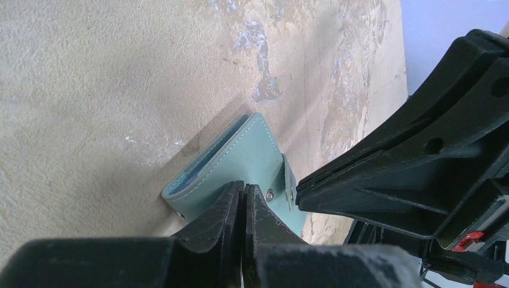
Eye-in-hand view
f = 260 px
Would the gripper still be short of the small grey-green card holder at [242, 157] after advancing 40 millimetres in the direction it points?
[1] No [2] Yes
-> [1]
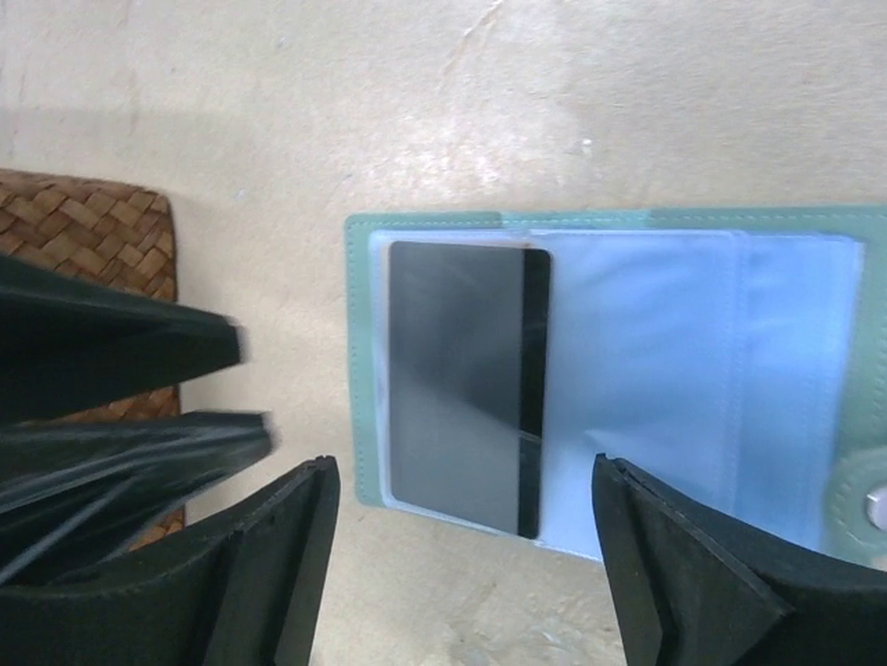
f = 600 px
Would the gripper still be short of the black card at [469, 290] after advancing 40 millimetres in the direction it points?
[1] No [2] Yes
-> [2]
